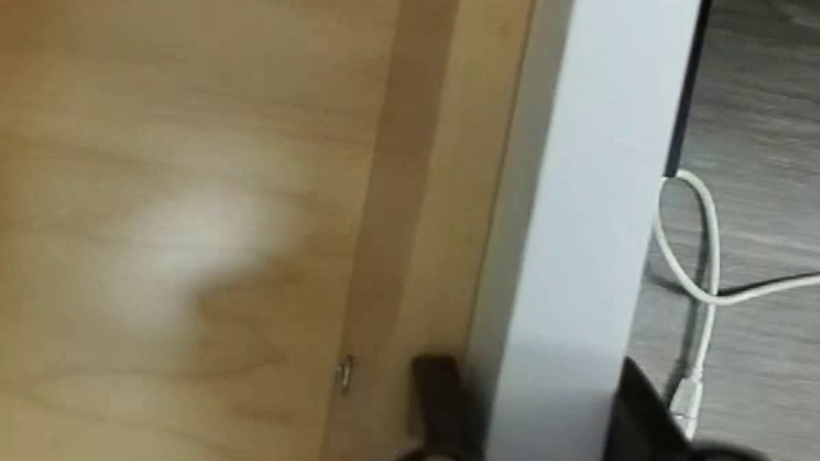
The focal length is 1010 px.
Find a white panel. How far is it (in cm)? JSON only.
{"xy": [597, 133], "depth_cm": 14.8}
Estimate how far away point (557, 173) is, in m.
0.148
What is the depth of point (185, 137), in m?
0.211
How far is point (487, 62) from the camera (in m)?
0.163
